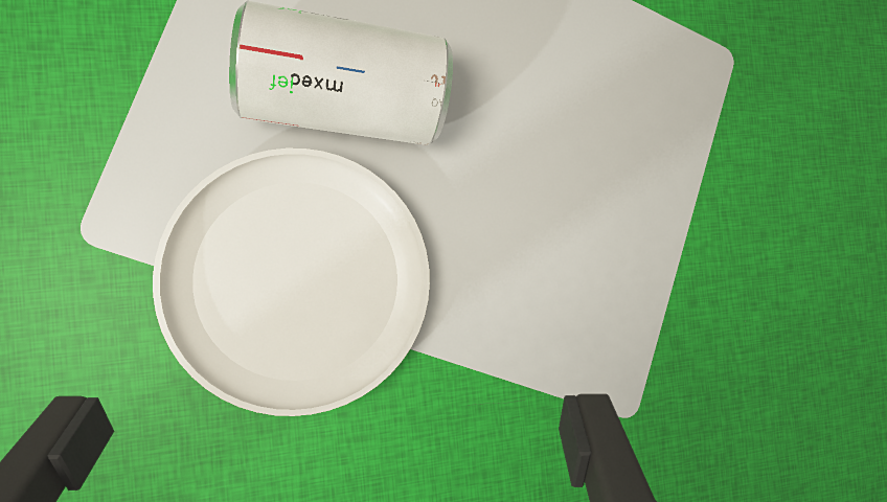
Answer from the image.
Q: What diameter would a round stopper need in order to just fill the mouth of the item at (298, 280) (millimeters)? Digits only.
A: 155
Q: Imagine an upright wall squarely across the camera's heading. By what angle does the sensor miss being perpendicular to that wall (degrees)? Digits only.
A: 14
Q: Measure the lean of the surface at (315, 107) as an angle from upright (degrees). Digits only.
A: 35
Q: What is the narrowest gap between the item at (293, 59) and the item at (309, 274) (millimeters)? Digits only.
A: 13
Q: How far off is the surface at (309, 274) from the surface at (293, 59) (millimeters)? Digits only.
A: 130
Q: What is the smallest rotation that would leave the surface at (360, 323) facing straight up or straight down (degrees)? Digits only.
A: 0
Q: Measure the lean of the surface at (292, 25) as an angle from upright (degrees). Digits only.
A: 67
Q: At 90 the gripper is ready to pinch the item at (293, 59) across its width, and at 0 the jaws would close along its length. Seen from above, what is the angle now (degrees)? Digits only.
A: 5
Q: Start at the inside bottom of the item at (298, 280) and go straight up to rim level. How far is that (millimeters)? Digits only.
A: 15
